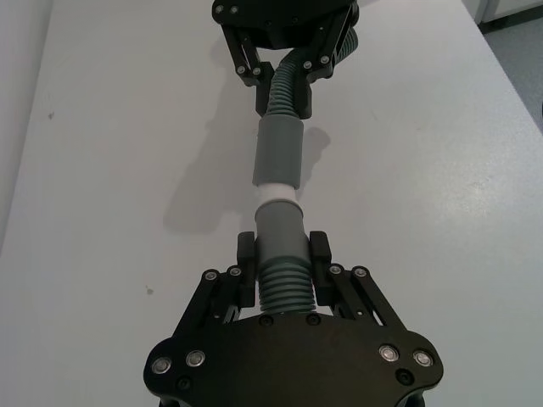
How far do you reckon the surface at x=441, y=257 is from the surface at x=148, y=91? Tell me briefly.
Close to 31.1 cm.
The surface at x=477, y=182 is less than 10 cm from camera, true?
No
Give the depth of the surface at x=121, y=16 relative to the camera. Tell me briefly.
Approximately 41.8 cm.
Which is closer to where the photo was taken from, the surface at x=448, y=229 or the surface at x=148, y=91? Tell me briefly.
The surface at x=448, y=229, I think.
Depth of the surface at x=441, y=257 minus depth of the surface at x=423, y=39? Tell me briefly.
That's about -9.2 cm.
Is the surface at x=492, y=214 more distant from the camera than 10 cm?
Yes
